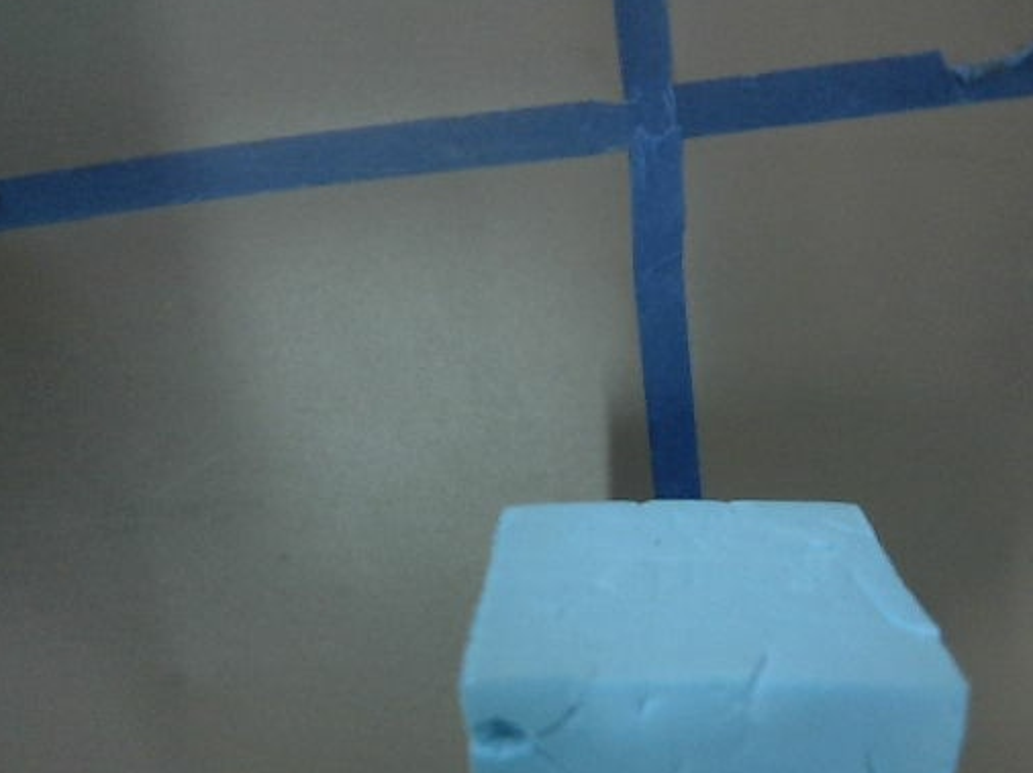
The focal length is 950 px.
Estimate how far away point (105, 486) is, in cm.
21.2
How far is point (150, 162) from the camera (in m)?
0.191
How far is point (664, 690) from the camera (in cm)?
10.9
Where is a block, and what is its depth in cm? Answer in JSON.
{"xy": [715, 698], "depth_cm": 10.9}
